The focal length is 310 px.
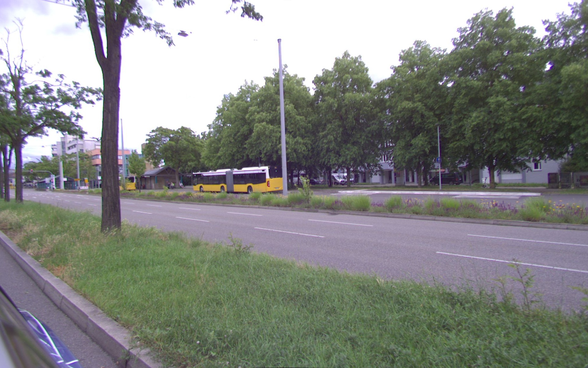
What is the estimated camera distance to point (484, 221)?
1110 centimetres

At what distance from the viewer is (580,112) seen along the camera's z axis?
20.6m

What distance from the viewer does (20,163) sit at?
21.7m

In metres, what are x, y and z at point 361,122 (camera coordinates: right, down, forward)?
(8.54, -6.98, 36.24)

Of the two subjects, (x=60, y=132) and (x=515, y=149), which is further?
(x=515, y=149)

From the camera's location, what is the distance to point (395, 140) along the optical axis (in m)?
34.9

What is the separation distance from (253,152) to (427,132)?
1966 centimetres

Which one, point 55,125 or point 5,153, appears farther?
point 5,153

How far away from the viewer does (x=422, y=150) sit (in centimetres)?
2934

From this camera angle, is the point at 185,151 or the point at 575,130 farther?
the point at 185,151

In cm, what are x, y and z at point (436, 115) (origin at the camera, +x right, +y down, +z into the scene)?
(1534, -682, 3184)

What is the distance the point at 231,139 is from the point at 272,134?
8.91 m

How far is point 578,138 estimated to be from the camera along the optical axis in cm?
2098

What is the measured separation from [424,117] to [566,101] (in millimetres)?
10914

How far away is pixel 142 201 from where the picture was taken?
34.6 metres

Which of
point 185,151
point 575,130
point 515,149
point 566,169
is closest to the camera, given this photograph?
point 575,130

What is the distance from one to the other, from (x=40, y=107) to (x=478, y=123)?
3294 centimetres

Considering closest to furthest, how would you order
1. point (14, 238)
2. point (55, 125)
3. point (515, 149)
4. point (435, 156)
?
point (14, 238) → point (55, 125) → point (515, 149) → point (435, 156)

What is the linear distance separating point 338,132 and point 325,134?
2.14m

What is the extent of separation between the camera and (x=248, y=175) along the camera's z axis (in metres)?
35.3

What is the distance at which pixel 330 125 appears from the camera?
36778 millimetres

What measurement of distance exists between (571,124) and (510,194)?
6735 millimetres

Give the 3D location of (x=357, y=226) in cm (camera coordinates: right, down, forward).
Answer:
(260, 159, 1160)
